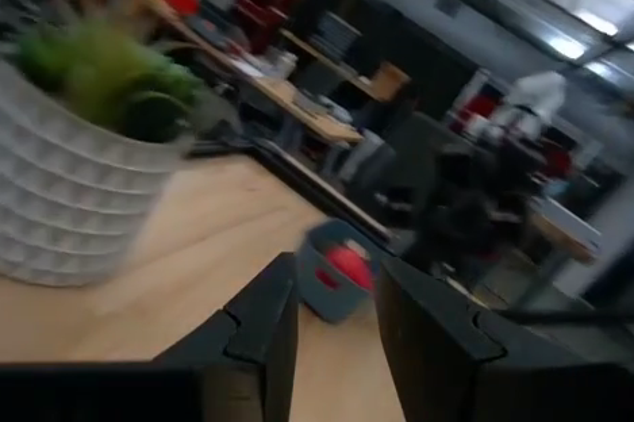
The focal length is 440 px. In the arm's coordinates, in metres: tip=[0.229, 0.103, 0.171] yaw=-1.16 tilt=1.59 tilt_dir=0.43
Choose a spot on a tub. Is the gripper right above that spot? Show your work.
Tub: pixel (326, 279)
Going straight down, the gripper lands: below the picture
Offset right in the picture: about 0.110 m
Offset up in the picture: about 0.313 m
Picture right, in the arm's axes = (cos(yaw), sin(yaw)) = (cos(-1.16), sin(-1.16)) = (0.399, -0.917)
Picture up, in the arm's axes = (-sin(yaw), cos(yaw)) = (0.917, 0.399)
Move = offset right * picture right + offset up * picture up = 0.110 * (0.399, -0.917) + 0.313 * (0.917, 0.399) = (0.331, 0.024) m
Target = tip + move = (0.229, 0.103) + (0.331, 0.024) = (0.560, 0.127) m
Length of the move = sqrt(0.331^2 + 0.024^2) = 0.332 m
Lined up (within 0.02 m)? 0.332 >= 0.02, so no
